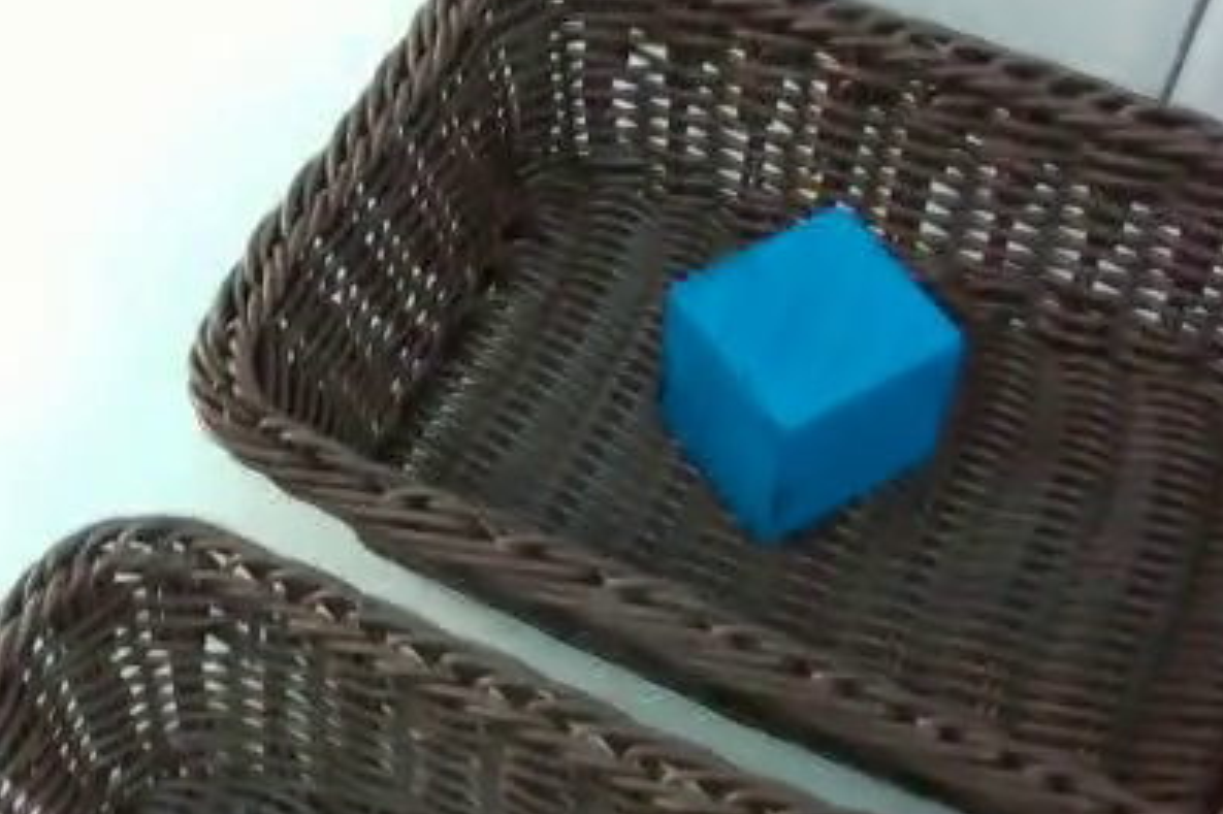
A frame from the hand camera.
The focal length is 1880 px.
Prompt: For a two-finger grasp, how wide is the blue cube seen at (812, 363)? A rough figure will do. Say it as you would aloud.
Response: Sixty-seven millimetres.

